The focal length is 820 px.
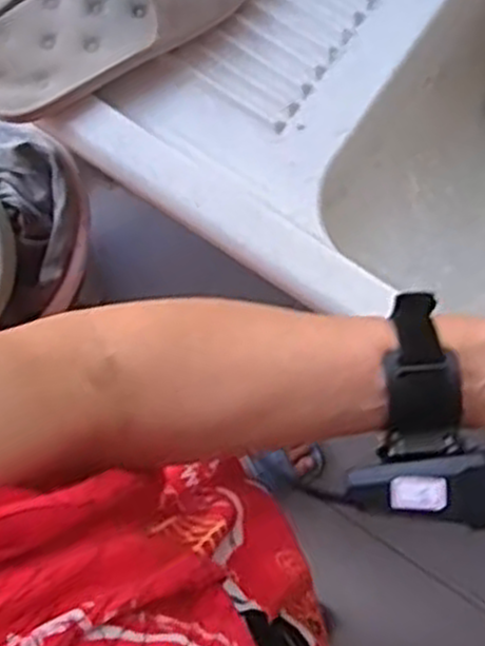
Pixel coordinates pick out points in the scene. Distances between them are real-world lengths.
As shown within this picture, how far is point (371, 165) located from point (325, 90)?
0.099 m

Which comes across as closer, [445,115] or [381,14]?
[381,14]

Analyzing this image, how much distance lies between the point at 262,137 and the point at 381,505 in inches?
12.23

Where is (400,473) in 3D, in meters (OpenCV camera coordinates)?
(0.077, 0.073, 0.410)

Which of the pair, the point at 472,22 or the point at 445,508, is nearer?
the point at 445,508

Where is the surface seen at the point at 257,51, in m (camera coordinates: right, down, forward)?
(0.012, -0.214, 0.631)

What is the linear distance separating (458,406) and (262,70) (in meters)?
0.340

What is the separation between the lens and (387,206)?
71.1 centimetres

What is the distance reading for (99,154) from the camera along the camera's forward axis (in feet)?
2.000

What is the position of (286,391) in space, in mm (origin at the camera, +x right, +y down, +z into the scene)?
(21, 31, 390)

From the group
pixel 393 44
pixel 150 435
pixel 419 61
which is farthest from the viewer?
pixel 419 61

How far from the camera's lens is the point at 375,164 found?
27.66 inches

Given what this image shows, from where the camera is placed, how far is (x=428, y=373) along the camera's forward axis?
397 mm

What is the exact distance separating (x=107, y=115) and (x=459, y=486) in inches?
14.92

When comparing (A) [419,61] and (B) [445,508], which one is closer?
(B) [445,508]

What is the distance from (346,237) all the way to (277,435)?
32.2 cm

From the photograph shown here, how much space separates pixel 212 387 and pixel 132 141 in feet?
0.953

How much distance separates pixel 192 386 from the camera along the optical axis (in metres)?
0.382

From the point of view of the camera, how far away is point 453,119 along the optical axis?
72.8cm

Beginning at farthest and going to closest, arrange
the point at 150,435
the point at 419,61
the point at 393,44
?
the point at 419,61 > the point at 393,44 > the point at 150,435

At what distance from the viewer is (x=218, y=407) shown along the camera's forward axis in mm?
384

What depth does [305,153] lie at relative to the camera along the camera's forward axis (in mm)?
617

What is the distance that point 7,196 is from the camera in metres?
0.999
